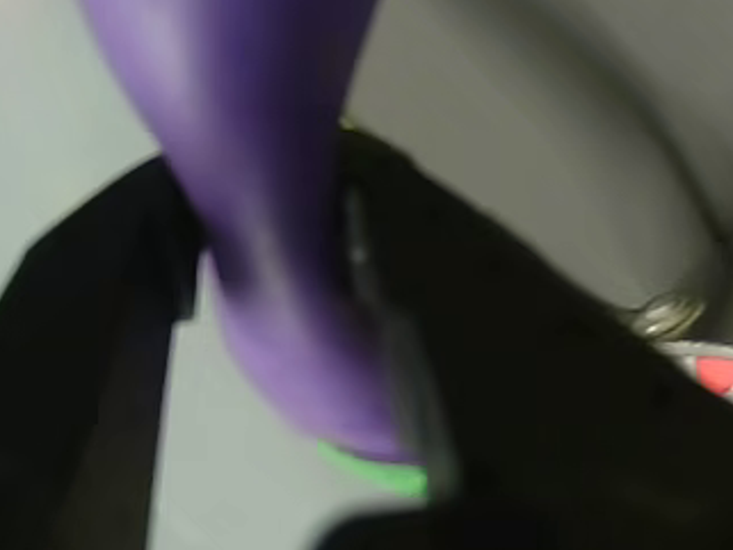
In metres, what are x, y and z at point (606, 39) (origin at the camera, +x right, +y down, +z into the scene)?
(0.088, -0.086, 0.348)

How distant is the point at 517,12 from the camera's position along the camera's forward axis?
371 mm

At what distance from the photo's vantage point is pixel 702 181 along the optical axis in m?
0.353

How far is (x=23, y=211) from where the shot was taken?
2.041 feet

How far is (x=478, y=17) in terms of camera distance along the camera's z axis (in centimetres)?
38.6

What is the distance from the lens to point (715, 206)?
35.5cm

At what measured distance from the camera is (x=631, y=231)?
395 mm

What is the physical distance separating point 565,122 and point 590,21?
50 millimetres

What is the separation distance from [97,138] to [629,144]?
39.4cm

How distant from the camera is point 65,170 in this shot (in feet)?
2.074

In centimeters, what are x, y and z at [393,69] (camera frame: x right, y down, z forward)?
(1.2, -9.3, 44.3)

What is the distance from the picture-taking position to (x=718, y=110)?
0.329m

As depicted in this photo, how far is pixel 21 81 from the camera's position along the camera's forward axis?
61.9 centimetres

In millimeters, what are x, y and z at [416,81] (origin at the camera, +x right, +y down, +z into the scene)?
(22, -87, 436)

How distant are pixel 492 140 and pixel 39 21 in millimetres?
358
